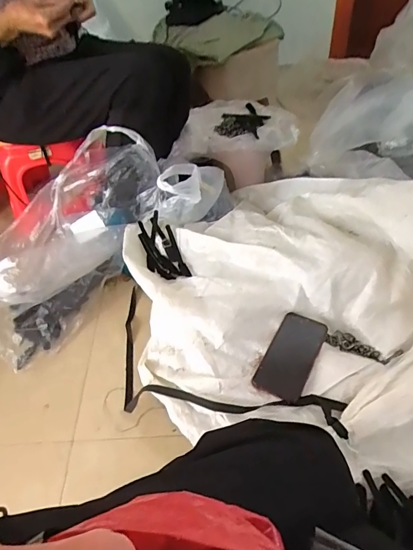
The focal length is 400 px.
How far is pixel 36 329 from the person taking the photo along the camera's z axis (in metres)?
0.893

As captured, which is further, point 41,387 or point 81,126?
point 81,126

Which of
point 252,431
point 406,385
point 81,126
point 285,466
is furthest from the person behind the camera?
point 81,126

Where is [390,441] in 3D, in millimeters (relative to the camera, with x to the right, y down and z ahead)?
(266, 241, 576)

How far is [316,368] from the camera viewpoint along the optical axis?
64.0cm

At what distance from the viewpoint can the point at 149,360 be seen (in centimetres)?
74.6

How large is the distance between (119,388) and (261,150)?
2.405 ft

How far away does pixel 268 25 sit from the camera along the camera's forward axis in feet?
4.725

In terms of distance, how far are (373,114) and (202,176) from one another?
0.587m

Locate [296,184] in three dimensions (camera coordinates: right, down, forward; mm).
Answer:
(244, -246, 1085)

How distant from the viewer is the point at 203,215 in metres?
1.006

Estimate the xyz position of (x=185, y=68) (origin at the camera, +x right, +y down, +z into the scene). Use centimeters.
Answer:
(-4.4, -42.9, 82.6)

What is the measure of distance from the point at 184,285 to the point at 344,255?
0.993 ft

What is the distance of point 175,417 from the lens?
2.092ft

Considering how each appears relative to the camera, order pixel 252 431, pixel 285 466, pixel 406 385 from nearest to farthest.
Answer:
pixel 285 466 < pixel 252 431 < pixel 406 385

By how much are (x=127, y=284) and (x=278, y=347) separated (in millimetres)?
475

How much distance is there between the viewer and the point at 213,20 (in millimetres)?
1382

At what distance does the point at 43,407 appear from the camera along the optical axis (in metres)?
0.812

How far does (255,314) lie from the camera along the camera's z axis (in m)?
0.698

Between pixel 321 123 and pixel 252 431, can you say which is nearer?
pixel 252 431

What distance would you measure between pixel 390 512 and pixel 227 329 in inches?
13.46

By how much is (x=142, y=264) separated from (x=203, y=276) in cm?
14.1

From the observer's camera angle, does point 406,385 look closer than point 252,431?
No
